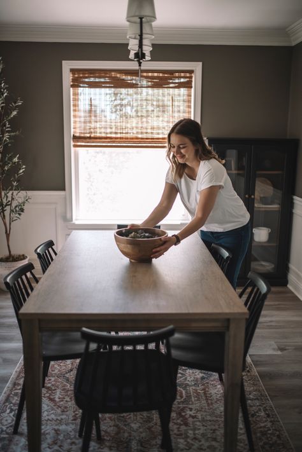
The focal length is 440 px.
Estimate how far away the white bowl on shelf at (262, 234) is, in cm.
422.7
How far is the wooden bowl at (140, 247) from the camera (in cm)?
220.7
